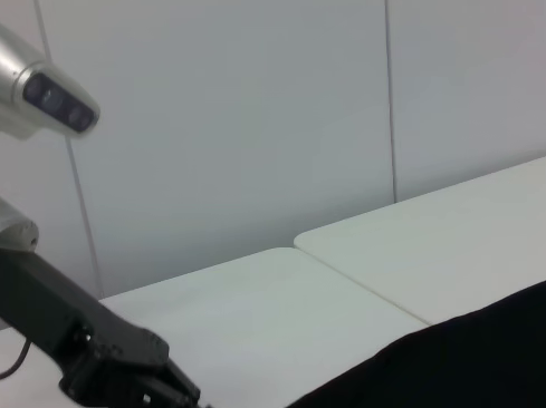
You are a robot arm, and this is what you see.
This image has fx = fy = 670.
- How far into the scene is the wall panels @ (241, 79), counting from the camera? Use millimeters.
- 773 mm
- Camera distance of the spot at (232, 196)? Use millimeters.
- 809 mm
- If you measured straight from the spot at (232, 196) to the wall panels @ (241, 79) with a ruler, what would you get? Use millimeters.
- 139 mm
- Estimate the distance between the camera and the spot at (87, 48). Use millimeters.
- 700 mm
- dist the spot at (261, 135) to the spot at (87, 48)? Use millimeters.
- 221 mm
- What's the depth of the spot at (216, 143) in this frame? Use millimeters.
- 782 mm
